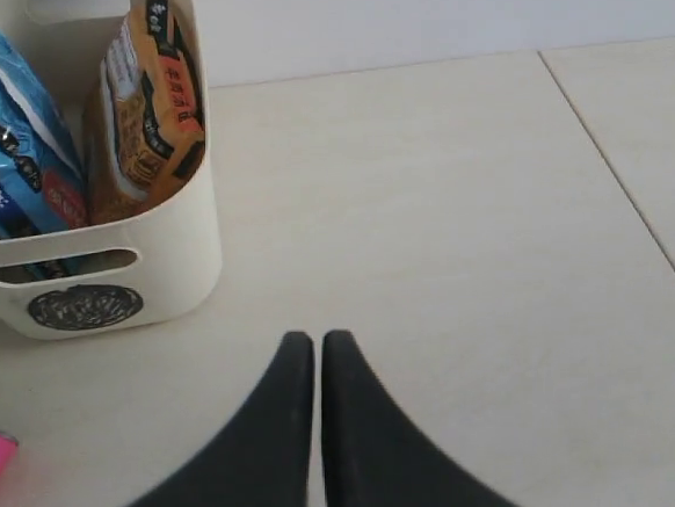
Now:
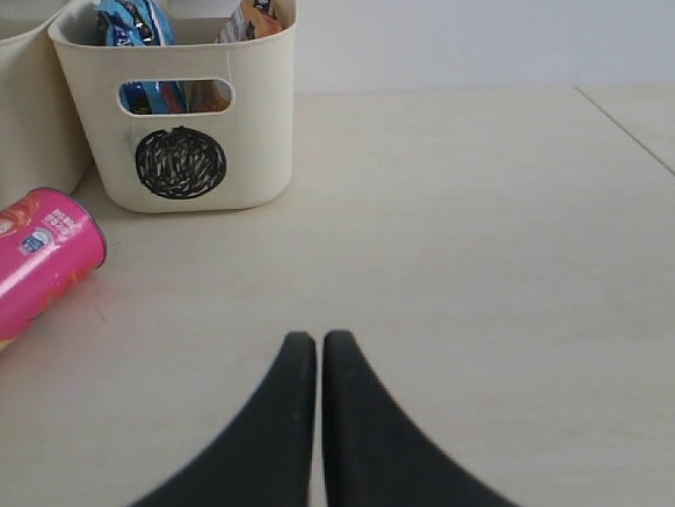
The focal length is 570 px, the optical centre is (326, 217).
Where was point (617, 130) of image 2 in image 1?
[581, 136]
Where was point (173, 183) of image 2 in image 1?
[81, 320]
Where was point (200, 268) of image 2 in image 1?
[130, 427]
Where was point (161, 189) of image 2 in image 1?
[68, 326]
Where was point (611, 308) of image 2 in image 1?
[566, 442]
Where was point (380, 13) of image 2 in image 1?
out of view
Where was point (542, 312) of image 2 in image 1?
[498, 458]
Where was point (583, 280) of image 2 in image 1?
[540, 401]
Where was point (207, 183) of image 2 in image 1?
[122, 314]
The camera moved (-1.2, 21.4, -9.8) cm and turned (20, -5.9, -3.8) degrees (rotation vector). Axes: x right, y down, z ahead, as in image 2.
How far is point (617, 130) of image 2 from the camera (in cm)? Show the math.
Same point in image 1: (581, 136)
Lens distortion: small
Corrected for the turn = (581, 136) rotated by (-20, 5.9, 3.8) degrees = (659, 359)
Shift in y = 359 - 130 = 229 px
Pixels from centre = 359 - 217 = 142 px
Depth = (focal length · move down - pixels from centre · move ahead) / shift = (570 · 21.4 - 142 · (-9.8)) / 229 = (12198 - (-1391.6)) / 229 = 13589.6 / 229 = 59.3 cm
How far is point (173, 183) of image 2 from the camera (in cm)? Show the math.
Same point in image 1: (81, 320)
Lens distortion: small
Corrected for the turn = (81, 320) rotated by (-20, 5.9, 3.8) degrees = (108, 522)
Shift in y = 522 - 183 = 339 px
Pixels from centre = 522 - 217 = 305 px
Depth = (focal length · move down - pixels from centre · move ahead) / shift = (570 · 21.4 - 305 · (-9.8)) / 339 = (12198 - (-2989)) / 339 = 15187 / 339 = 44.8 cm
